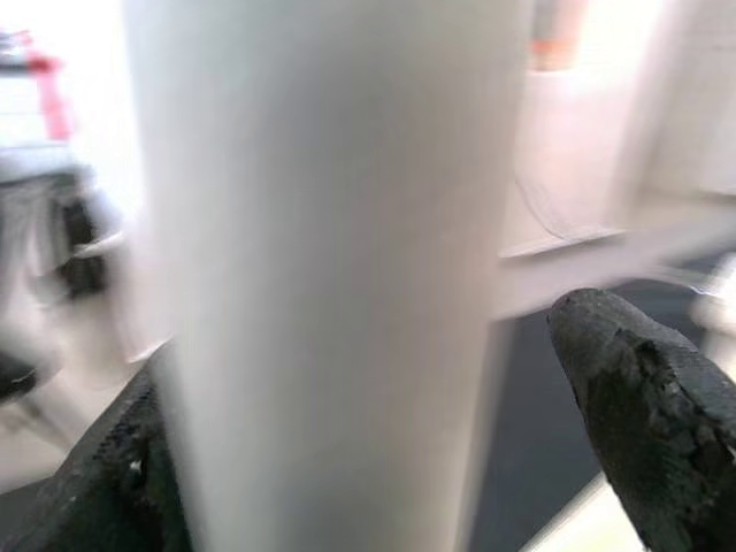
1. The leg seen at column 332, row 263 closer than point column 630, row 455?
yes
